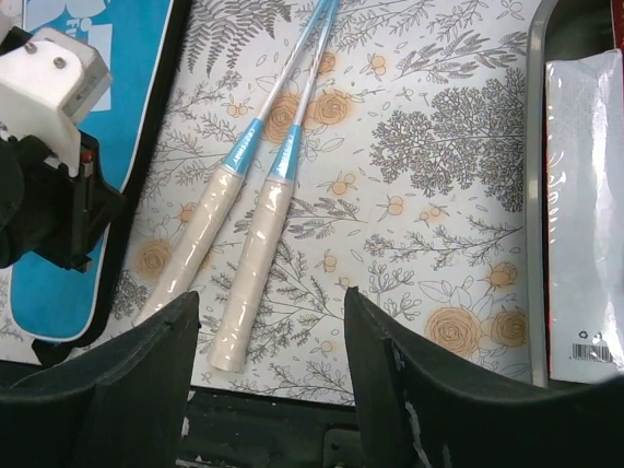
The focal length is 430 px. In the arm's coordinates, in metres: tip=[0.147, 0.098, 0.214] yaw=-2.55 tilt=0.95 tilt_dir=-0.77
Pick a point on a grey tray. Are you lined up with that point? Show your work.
Grey tray: pixel (537, 144)
Spot straight below the gripper: (344, 284)
Error right in the picture ≈ 0.124 m
Error up in the picture ≈ 0.086 m
Picture right, in the arm's axes = (cos(yaw), sin(yaw)) = (cos(-2.55), sin(-2.55)) = (-0.830, -0.558)
Picture up, in the arm's axes = (-sin(yaw), cos(yaw)) = (0.558, -0.830)
Move = error right * picture right + error up * picture up = 0.124 * (-0.830, -0.558) + 0.086 * (0.558, -0.830) = (-0.055, -0.141) m
Target = tip + move = (0.147, 0.098) + (-0.055, -0.141) = (0.092, -0.043) m
Length of the move = sqrt((-0.055)^2 + (-0.141)^2) = 0.151 m
Lined up (within 0.02 m)? 0.151 >= 0.02, so no
